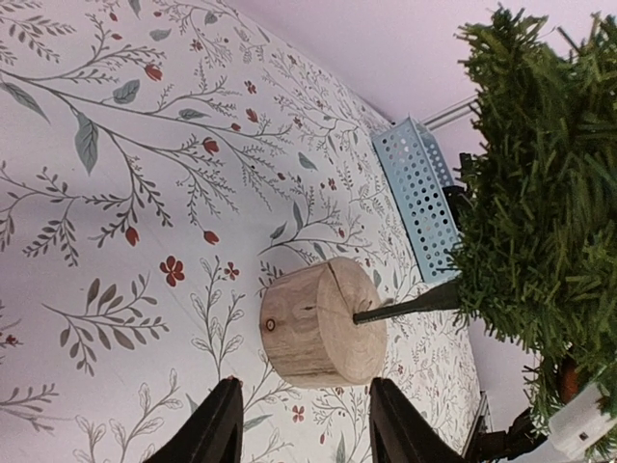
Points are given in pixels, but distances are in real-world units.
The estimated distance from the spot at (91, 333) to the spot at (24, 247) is 2.0 inches.
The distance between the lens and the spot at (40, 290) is 4.5 inches.
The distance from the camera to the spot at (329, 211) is 13.7 inches.
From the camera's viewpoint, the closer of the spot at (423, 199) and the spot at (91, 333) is the spot at (91, 333).
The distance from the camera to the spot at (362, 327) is 8.9 inches.
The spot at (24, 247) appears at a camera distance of 4.5 inches.
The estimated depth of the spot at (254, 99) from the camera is 12.1 inches.
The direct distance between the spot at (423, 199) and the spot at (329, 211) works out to 9.2 inches.
